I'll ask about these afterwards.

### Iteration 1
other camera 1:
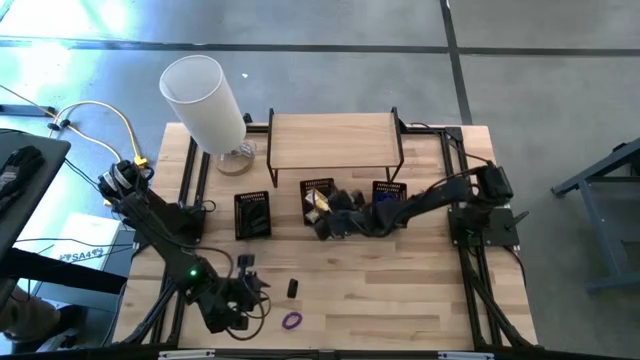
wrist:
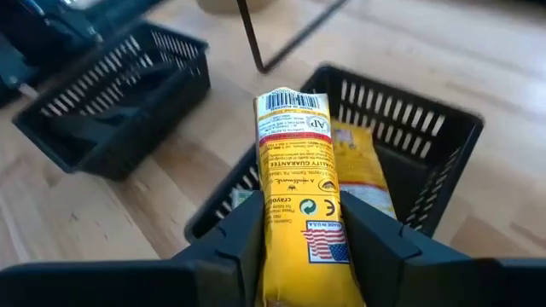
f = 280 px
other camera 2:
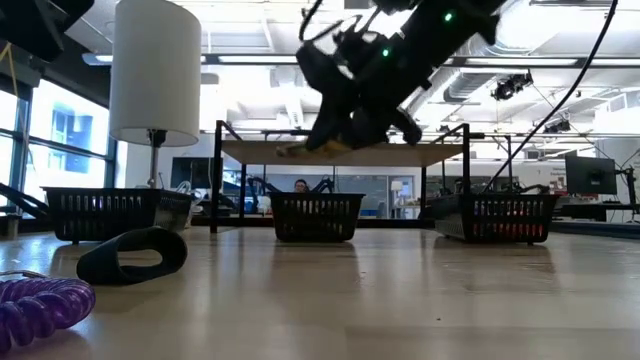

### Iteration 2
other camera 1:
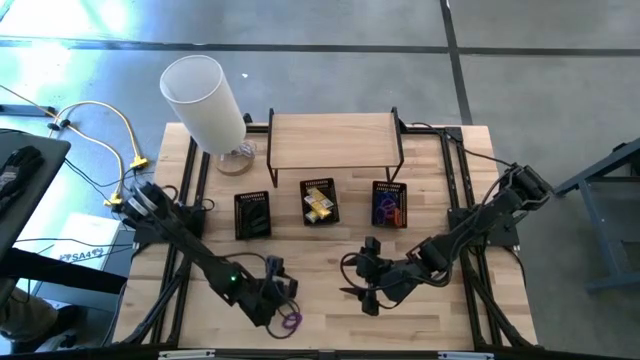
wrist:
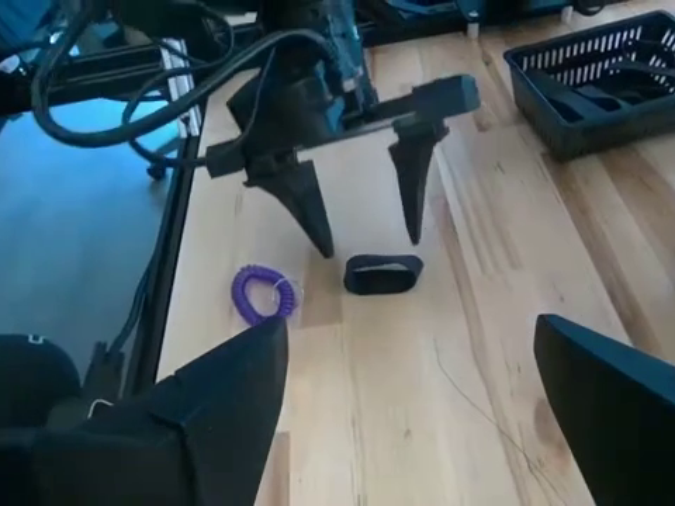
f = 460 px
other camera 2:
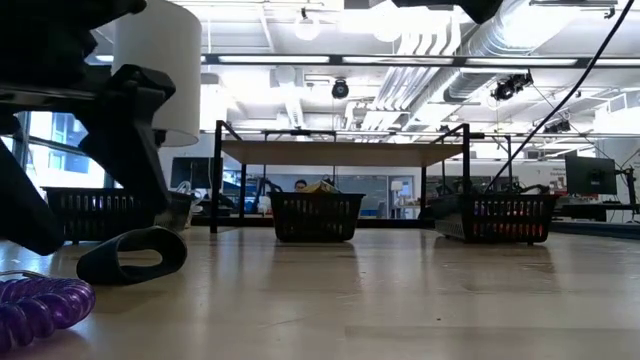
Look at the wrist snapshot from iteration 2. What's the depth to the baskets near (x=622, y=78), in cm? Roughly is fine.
~39 cm
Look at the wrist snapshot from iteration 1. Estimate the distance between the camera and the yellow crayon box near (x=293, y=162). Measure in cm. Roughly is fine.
~10 cm
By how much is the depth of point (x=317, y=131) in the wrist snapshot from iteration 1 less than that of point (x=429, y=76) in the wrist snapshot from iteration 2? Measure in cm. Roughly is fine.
37 cm
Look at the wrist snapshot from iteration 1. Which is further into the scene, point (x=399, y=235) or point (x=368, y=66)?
point (x=368, y=66)
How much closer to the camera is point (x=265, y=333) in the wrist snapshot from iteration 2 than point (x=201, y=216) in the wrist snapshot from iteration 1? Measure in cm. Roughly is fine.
7 cm
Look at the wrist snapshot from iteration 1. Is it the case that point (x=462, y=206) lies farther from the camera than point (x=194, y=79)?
no
